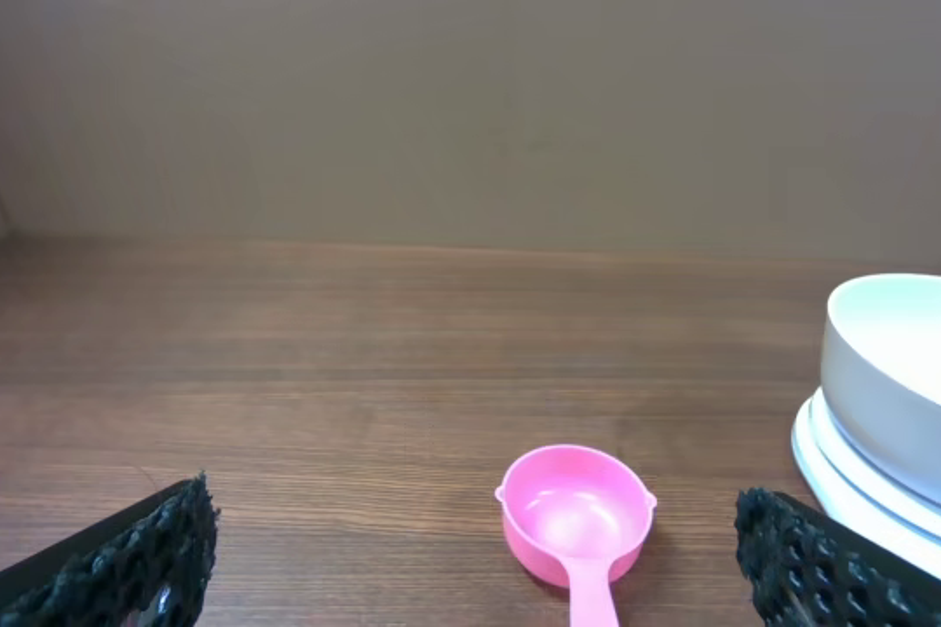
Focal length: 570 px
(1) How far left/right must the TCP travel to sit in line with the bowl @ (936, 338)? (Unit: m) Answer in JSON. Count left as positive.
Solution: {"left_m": -0.280}
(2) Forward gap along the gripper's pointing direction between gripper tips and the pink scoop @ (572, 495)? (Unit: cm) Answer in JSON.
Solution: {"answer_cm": 16.5}
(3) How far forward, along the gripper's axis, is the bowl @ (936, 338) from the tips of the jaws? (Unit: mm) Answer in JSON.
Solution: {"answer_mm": 239}
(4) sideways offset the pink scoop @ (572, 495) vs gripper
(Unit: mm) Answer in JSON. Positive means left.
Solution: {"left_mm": -45}
